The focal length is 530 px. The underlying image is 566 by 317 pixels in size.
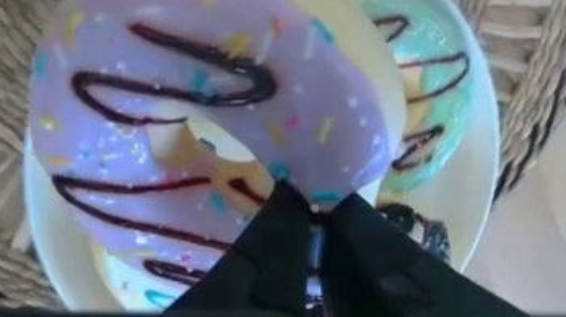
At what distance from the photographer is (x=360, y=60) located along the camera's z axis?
3.61 inches

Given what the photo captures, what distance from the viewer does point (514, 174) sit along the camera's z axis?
0.271 metres

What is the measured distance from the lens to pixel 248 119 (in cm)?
9.5

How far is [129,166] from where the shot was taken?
0.348 feet

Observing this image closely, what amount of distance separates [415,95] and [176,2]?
145mm

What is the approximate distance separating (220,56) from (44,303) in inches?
6.93

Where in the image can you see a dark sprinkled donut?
(422, 234)

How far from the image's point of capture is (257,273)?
0.071 metres

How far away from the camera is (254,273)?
7.1cm

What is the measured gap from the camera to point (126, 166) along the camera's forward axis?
0.106 metres

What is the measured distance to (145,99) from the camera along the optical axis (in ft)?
0.319

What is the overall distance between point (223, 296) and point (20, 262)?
0.604ft

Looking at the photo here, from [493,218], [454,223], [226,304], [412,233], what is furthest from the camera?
[493,218]

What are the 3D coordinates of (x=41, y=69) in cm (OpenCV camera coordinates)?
(-4.5, -1.7, 9.6)

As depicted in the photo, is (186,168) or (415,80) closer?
(186,168)

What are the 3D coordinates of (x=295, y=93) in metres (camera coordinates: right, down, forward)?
(0.002, -0.011, 0.092)

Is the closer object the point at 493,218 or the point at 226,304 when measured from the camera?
the point at 226,304

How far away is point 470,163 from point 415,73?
55 millimetres
